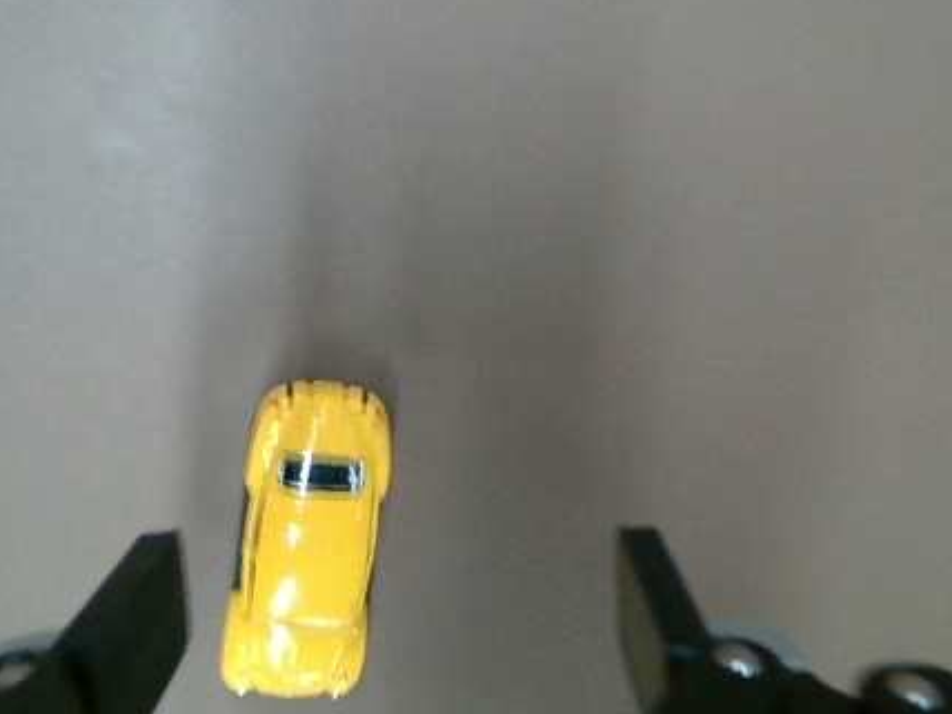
From the camera, how far is the yellow beetle car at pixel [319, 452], in centimetres? A rough figure will do. Number only.
Answer:
25
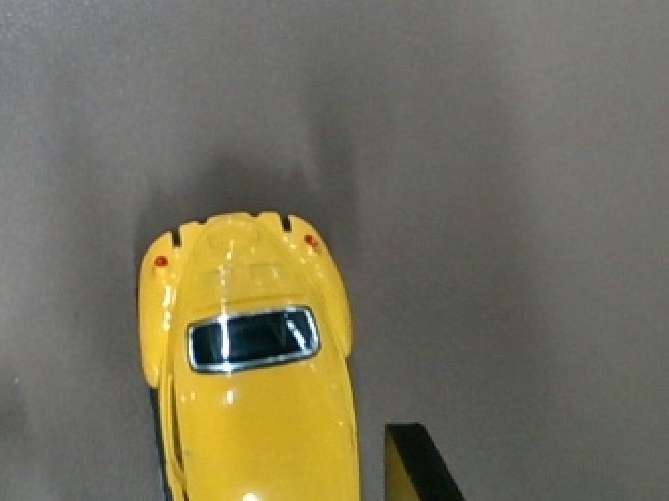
From the camera, how far is the car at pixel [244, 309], in centimetres? A rough figure will do. Number only.
Answer:
16
